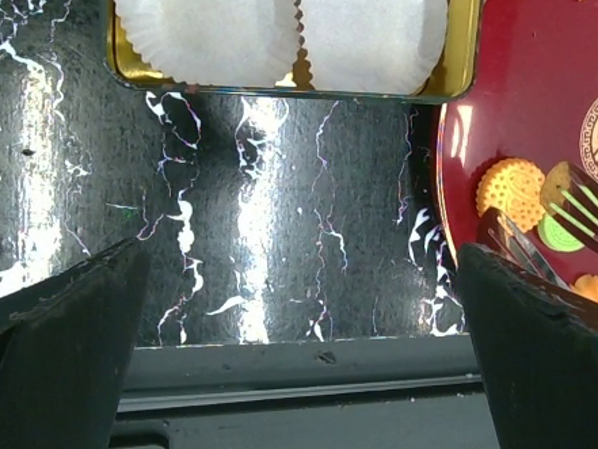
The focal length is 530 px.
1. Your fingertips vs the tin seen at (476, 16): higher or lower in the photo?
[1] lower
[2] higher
1
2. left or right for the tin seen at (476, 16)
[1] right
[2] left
1
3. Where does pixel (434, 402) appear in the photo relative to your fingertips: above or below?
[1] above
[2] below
2
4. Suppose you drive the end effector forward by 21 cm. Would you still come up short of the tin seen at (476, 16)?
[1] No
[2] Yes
1
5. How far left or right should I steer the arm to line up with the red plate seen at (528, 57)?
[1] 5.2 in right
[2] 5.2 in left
1
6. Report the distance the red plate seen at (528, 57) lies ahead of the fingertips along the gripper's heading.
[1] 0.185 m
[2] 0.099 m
1
